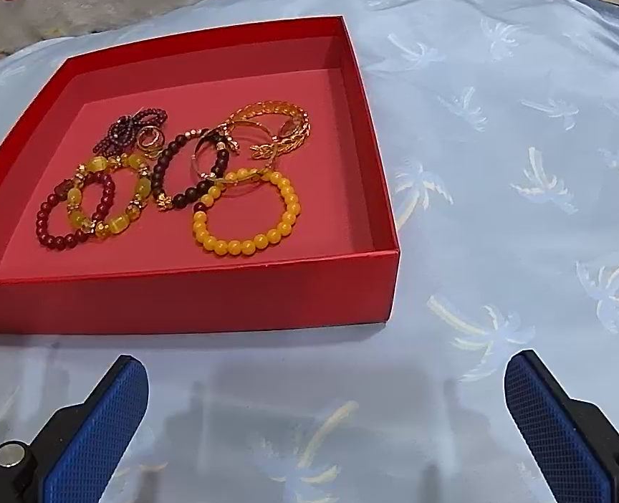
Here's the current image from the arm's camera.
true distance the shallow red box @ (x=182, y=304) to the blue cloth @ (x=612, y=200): 25 centimeters
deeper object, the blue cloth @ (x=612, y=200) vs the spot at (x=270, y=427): the blue cloth @ (x=612, y=200)
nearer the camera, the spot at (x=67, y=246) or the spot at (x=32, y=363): the spot at (x=32, y=363)
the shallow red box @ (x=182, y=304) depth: 18 centimeters
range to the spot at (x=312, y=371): 18 centimeters
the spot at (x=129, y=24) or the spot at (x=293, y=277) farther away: the spot at (x=129, y=24)
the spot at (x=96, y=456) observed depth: 8 centimeters
